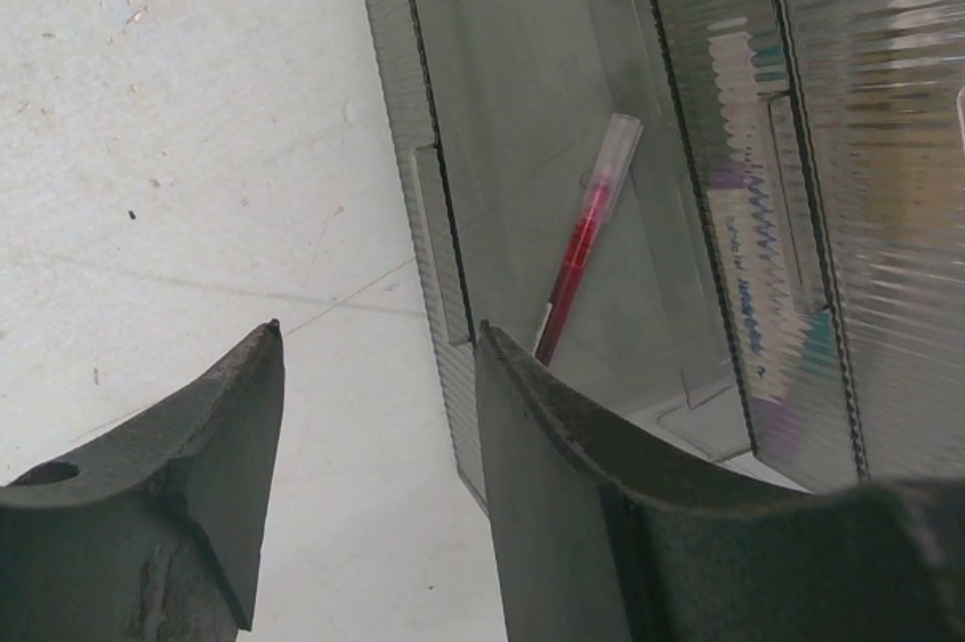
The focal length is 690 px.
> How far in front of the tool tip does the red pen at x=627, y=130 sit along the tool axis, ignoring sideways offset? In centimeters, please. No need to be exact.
14
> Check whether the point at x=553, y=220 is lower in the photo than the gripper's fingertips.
no
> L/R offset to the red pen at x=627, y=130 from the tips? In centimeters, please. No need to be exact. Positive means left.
-10
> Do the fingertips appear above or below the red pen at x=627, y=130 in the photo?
below
